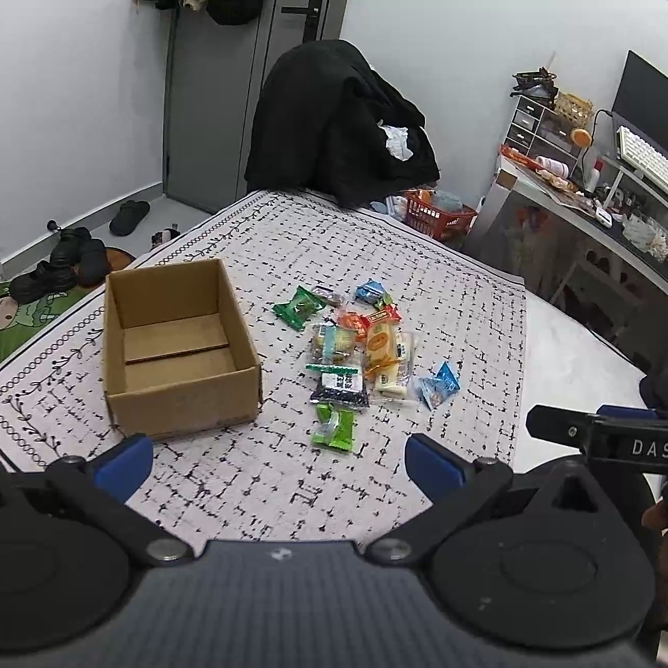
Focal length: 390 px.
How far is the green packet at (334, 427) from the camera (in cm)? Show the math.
True span ≈ 4.5 cm
Opposite edges: (331, 448), (337, 408)
Apparent span = √((337 - 331)² + (448 - 408)²) = 40 px
Distance = focal length × true span / apparent span = 390 × 4.5 / 40 = 43.9 cm
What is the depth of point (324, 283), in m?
0.639
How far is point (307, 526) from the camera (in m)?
0.346
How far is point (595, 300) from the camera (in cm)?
97.7
